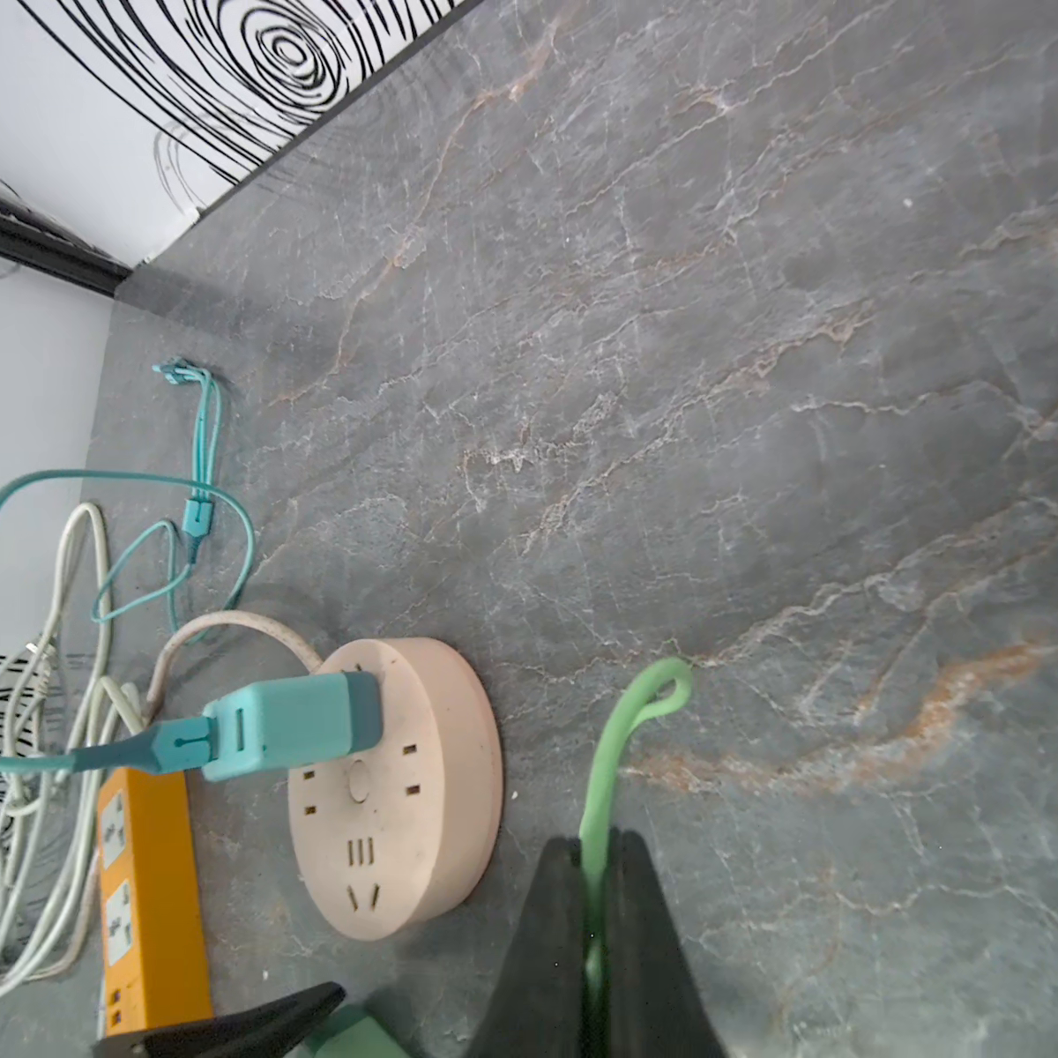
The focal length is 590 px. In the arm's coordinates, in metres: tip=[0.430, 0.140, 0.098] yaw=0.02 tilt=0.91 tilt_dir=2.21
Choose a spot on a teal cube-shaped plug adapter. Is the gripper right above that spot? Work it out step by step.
Teal cube-shaped plug adapter: pixel (293, 721)
Spot straight below the gripper: (770, 781)
Gap right in the image ≈ -0.136 m
Gap up in the image ≈ 0.014 m
Image right, in the arm's axes = (cos(yaw), sin(yaw)) = (cos(0.02), sin(0.02)) = (1.000, 0.020)
Image up, in the arm's axes = (-sin(yaw), cos(yaw)) = (-0.020, 1.000)
Move = gap right × image right + gap up × image up = -0.136 × (1.000, 0.020) + 0.014 × (-0.020, 1.000) = (-0.136, 0.011) m
Goal = tip + move = (0.430, 0.140) + (-0.136, 0.011) = (0.294, 0.151) m
Length of the move = √((-0.136)² + 0.011²) = 0.136 m
Lined up (within 0.02 m)? 0.136 ≥ 0.02, so no
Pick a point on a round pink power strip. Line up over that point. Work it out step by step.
Round pink power strip: pixel (398, 809)
Spot straight below the gripper: (770, 781)
Gap right in the image ≈ -0.125 m
Gap up in the image ≈ -0.016 m
Image right, in the arm's axes = (cos(yaw), sin(yaw)) = (cos(0.02), sin(0.02)) = (1.000, 0.020)
Image up, in the arm's axes = (-sin(yaw), cos(yaw)) = (-0.020, 1.000)
Move = gap right × image right + gap up × image up = -0.125 × (1.000, 0.020) + (-0.016) × (-0.020, 1.000) = (-0.125, -0.018) m
Goal = tip + move = (0.430, 0.140) + (-0.125, -0.018) = (0.305, 0.122) m
Length of the move = √((-0.125)² + (-0.018)²) = 0.126 m
Lined up already (within 0.02 m)? 0.126 ≥ 0.02, so no
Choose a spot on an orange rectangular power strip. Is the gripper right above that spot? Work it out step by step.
Orange rectangular power strip: pixel (152, 909)
Spot straight below the gripper: (770, 781)
Gap right in the image ≈ -0.346 m
Gap up in the image ≈ -0.091 m
Image right, in the arm's axes = (cos(yaw), sin(yaw)) = (cos(0.02), sin(0.02)) = (1.000, 0.020)
Image up, in the arm's axes = (-sin(yaw), cos(yaw)) = (-0.020, 1.000)
Move = gap right × image right + gap up × image up = -0.346 × (1.000, 0.020) + (-0.091) × (-0.020, 1.000) = (-0.344, -0.098) m
Goal = tip + move = (0.430, 0.140) + (-0.344, -0.098) = (0.086, 0.042) m
Length of the move = √((-0.344)² + (-0.098)²) = 0.358 m
Lined up (within 0.02 m)? 0.358 ≥ 0.02, so no
